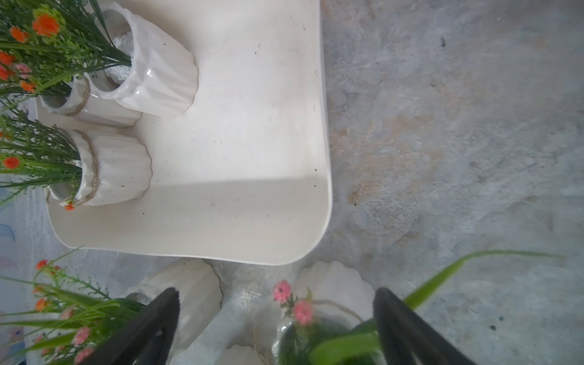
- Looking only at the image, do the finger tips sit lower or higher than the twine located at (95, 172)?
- Lower.
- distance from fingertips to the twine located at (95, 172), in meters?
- 0.255 m.
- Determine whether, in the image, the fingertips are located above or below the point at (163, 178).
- Below.
